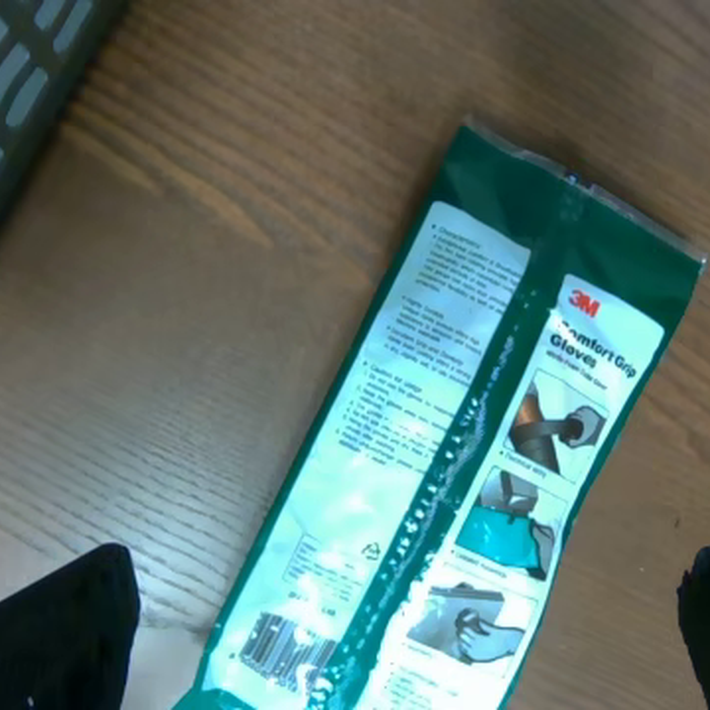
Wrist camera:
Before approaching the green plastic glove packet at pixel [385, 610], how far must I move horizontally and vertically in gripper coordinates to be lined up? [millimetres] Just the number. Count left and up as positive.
(+8, -152)
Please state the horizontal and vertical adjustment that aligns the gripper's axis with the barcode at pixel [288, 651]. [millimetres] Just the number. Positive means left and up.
(+51, -168)
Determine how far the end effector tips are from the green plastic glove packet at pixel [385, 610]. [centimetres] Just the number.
20.1
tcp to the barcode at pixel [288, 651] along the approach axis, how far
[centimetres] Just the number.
12.4
